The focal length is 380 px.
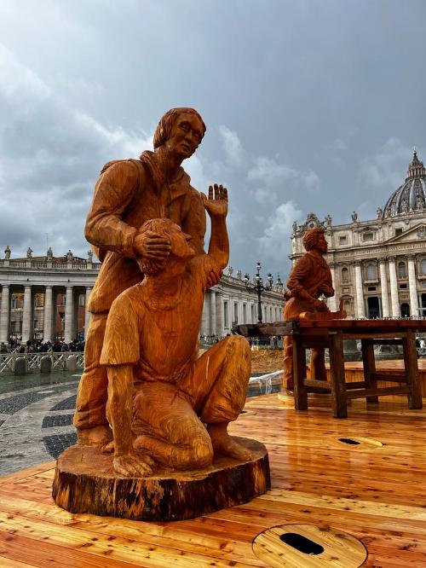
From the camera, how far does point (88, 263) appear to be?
45.1 meters

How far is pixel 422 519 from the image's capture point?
65.6 inches

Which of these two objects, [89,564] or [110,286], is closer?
[89,564]

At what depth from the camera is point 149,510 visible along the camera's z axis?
165 cm

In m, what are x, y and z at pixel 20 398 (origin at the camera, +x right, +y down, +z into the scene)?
(-4.80, 2.87, 9.59)

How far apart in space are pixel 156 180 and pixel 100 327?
941 millimetres

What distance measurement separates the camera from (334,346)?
4484 millimetres

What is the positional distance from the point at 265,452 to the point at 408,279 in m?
68.9

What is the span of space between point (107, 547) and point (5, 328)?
46994 millimetres

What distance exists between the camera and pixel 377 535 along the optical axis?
1.52 meters

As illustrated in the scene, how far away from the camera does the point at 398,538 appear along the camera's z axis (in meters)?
1.49

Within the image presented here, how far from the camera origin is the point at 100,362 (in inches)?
72.7

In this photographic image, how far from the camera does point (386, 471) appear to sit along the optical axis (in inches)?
93.7

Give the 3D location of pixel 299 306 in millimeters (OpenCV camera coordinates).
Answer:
(1246, 325, 5527)

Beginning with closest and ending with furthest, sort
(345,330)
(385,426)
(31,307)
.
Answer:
(385,426)
(345,330)
(31,307)

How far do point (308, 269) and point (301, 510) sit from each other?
4.10m

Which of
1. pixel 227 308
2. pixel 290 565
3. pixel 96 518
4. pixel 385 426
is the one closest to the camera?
pixel 290 565

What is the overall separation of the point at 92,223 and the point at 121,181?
32cm

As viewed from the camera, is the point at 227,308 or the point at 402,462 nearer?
the point at 402,462

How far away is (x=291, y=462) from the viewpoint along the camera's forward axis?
261cm

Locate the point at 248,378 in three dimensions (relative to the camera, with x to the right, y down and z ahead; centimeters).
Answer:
(19, 50, 204)

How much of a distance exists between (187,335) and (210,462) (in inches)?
25.1

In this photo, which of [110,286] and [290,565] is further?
[110,286]
